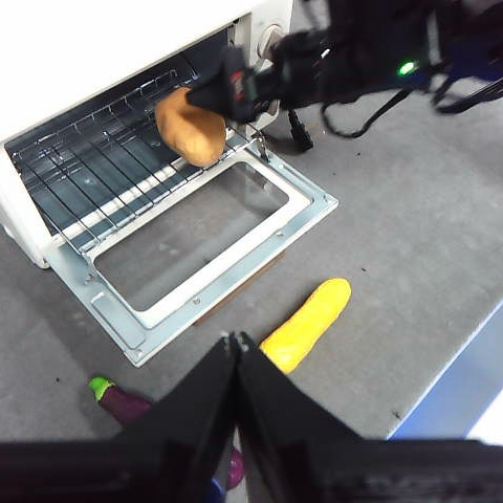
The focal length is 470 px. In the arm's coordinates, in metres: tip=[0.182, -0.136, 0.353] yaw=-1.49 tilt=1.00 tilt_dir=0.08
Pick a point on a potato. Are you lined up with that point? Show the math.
Potato: pixel (193, 130)
Where the gripper would land if it went straight down: below the picture
Gap right in the picture ≈ -0.045 m
Gap up in the picture ≈ 0.339 m
Picture right, in the arm's axes = (cos(yaw), sin(yaw)) = (cos(-1.49), sin(-1.49)) = (0.081, -0.997)
Picture up, in the arm's axes = (-sin(yaw), cos(yaw)) = (0.997, 0.081)
Move = gap right · picture right + gap up · picture up = -0.045 · (0.081, -0.997) + 0.339 · (0.997, 0.081) = (0.334, 0.072) m
Target = tip + move = (0.182, -0.136) + (0.334, 0.072) = (0.516, -0.064) m
Distance to move = √(0.334² + 0.072²) = 0.342 m
Lined up (within 0.02 m)? 0.342 ≥ 0.02, so no
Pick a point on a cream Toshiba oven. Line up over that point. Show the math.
Cream Toshiba oven: pixel (35, 94)
Where the gripper would land if it went straight down: below the picture
Gap right in the picture ≈ -0.164 m
Gap up in the picture ≈ 0.287 m
Picture right, in the arm's axes = (cos(yaw), sin(yaw)) = (cos(-1.49), sin(-1.49)) = (0.081, -0.997)
Picture up, in the arm's axes = (-sin(yaw), cos(yaw)) = (0.997, 0.081)
Move = gap right · picture right + gap up · picture up = -0.164 · (0.081, -0.997) + 0.287 · (0.997, 0.081) = (0.273, 0.187) m
Target = tip + move = (0.182, -0.136) + (0.273, 0.187) = (0.455, 0.051) m
Distance to move = √(0.273² + 0.187²) = 0.331 m
Lined up to begin with (within 0.02 m)? 0.331 ≥ 0.02, so no
